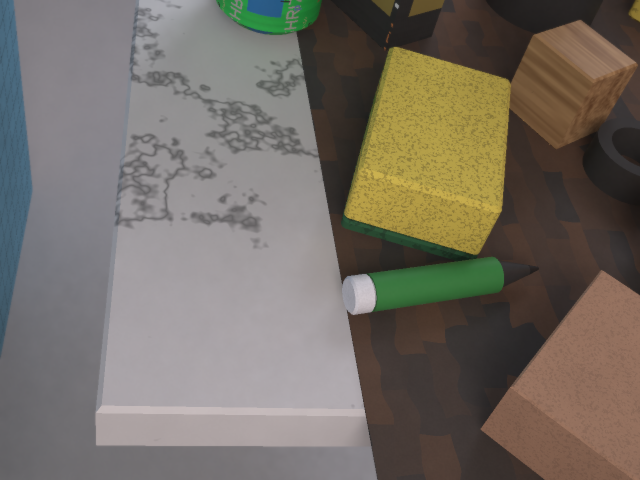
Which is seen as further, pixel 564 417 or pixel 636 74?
pixel 636 74

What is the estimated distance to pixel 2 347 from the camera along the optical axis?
1334 mm

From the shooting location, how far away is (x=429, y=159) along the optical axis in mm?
355

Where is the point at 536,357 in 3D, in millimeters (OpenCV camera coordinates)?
(80, 44, 300)

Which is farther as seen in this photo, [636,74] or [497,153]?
[636,74]

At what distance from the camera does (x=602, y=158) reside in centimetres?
41.7

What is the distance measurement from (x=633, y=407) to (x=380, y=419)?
9.2 cm

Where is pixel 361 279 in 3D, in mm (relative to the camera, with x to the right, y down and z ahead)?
(17, 16, 331)

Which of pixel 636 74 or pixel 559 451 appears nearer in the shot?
pixel 559 451

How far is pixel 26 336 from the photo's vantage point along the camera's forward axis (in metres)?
1.356

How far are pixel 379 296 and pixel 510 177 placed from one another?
126 mm

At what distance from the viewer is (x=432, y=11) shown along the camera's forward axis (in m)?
0.468

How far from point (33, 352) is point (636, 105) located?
111.6cm

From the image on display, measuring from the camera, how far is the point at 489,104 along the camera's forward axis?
390 millimetres

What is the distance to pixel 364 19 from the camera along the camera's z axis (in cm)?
47.3

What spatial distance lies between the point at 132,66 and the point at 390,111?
14.1 cm

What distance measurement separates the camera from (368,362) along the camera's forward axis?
32.4 centimetres
